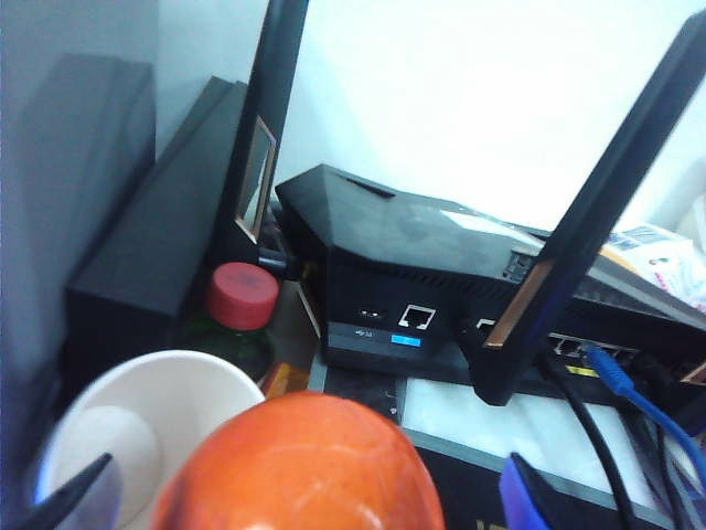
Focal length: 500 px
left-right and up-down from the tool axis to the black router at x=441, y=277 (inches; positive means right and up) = [+1.8, -2.0]
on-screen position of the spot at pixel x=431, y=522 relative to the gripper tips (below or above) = below
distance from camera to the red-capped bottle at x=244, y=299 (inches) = 8.1
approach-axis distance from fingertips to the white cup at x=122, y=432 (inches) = 1.8
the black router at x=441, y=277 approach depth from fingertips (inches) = 5.5
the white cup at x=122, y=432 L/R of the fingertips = left
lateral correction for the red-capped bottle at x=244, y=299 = left
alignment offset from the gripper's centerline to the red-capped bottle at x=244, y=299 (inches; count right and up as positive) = [-1.6, -1.5]
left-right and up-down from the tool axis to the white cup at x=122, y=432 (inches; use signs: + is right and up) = [-2.7, -1.9]
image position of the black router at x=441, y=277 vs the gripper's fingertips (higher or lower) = higher
